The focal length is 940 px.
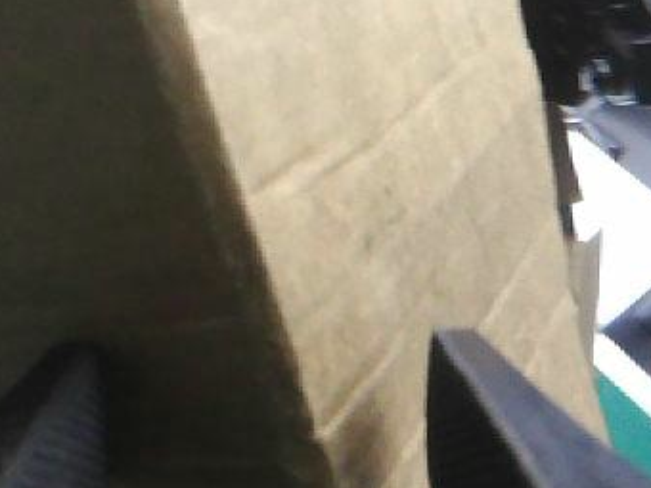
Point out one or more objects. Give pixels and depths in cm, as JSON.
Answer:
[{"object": "box", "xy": [282, 31], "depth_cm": 12.0}]

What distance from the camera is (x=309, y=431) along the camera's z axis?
115 millimetres

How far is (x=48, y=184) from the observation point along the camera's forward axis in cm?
10.7

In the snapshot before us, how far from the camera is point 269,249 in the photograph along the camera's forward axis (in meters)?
0.109

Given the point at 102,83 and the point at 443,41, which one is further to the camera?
the point at 443,41

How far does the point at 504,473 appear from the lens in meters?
0.092

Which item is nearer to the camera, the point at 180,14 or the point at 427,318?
the point at 180,14

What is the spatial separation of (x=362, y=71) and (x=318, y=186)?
2.8cm

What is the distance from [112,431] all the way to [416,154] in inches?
2.87

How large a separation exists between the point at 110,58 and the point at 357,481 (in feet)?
0.206

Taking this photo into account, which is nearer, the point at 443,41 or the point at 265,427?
the point at 265,427

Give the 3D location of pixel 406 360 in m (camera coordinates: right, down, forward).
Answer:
(0.012, 0.018, 0.147)

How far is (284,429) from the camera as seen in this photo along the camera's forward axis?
4.44 inches

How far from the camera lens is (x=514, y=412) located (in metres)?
0.097

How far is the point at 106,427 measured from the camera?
0.391 ft

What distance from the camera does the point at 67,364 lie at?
106mm

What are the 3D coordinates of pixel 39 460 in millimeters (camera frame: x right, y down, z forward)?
(-27, 20, 90)
